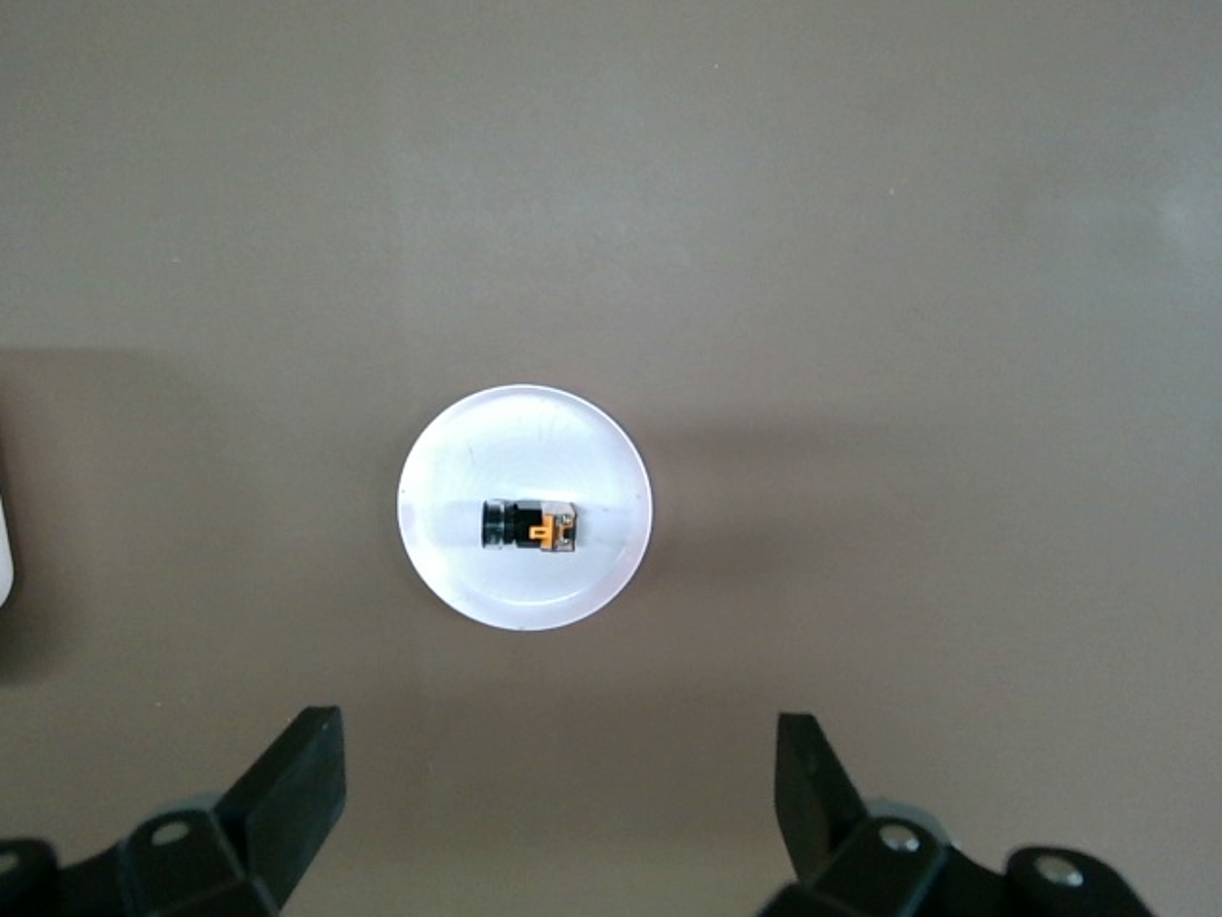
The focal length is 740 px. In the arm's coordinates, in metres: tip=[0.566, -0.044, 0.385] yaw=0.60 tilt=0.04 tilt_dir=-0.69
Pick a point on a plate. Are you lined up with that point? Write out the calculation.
Plate: at (510, 440)
Spot straight below the gripper: (590, 462)
Gap right in the image ≈ -0.058 m
Gap up in the image ≈ 0.017 m
Image right, in the arm's axes = (cos(yaw), sin(yaw)) = (cos(0.60), sin(0.60)) = (0.825, 0.565)
Image up, in the arm's axes = (-sin(yaw), cos(yaw)) = (-0.565, 0.825)
Move = gap right · image right + gap up · image up = -0.058 · (0.825, 0.565) + 0.017 · (-0.565, 0.825) = (-0.057, -0.019) m
Target = tip + move = (0.566, -0.044) + (-0.057, -0.019) = (0.509, -0.063) m
Distance to move = √((-0.057)² + (-0.019)²) = 0.060 m
Lined up (within 0.02 m)? 0.060 ≥ 0.02, so no
